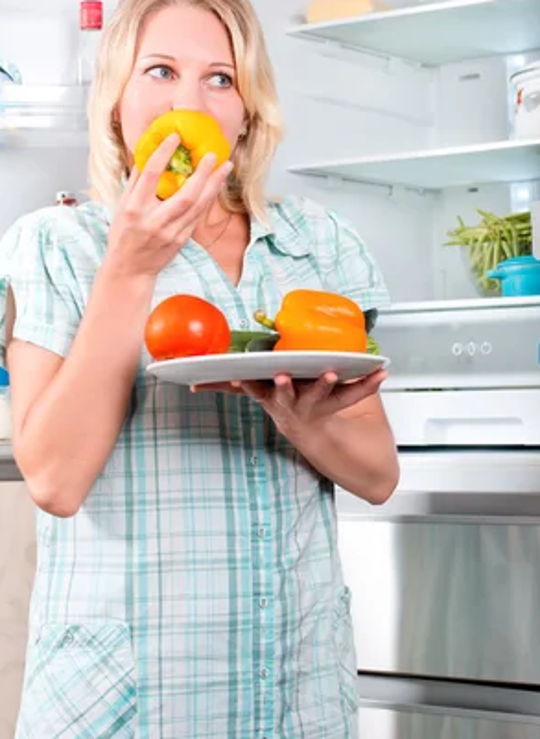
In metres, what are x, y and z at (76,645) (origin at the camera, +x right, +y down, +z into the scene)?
(-0.17, 0.25, 1.29)

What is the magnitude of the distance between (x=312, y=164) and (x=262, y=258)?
3.39 ft

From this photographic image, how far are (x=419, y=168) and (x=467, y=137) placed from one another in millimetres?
248

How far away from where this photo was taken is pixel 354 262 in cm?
149

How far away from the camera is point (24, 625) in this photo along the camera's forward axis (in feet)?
11.2

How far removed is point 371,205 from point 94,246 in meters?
1.31

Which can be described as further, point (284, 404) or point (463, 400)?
point (463, 400)

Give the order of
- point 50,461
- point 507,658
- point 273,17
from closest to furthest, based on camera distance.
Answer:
point 50,461, point 507,658, point 273,17

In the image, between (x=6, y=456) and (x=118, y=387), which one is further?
(x=6, y=456)

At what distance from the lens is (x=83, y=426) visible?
1259mm

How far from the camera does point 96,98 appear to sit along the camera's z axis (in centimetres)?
143

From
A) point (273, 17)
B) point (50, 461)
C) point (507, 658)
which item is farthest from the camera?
point (273, 17)

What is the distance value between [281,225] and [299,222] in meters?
0.03

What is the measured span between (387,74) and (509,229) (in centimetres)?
42

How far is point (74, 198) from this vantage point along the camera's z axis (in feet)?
7.80

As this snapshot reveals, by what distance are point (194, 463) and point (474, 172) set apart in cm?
135

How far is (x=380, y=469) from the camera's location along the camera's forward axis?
1414mm

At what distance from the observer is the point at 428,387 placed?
2.46m

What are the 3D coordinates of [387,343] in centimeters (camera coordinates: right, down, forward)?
(21, -5, 252)

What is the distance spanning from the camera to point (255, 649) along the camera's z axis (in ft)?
4.33

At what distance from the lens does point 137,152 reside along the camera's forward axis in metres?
1.37

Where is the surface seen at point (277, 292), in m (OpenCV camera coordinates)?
(0.01, -0.08, 1.41)

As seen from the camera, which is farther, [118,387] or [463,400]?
[463,400]
